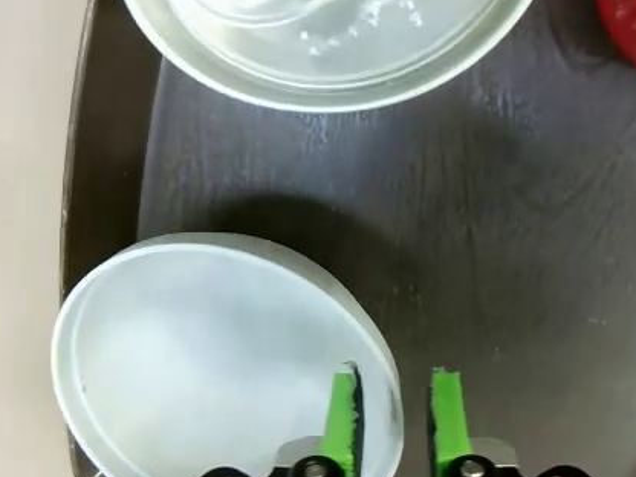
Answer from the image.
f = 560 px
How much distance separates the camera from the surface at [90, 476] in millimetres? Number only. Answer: 223
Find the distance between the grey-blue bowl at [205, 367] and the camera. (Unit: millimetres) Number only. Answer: 183
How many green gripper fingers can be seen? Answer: There are two green gripper fingers.
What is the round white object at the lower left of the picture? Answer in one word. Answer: Bowl
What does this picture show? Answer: A gripper with green-tipped fingers reaches over a dark surface, with a whitish bowl below it, a pale round dish or lid at the top and part of something red in the top right corner.
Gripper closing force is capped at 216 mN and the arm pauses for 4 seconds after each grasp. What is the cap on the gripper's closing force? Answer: The closing force is capped at 216 mN.
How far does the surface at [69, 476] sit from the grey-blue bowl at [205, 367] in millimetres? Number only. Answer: 151
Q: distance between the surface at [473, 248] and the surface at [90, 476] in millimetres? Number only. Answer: 193
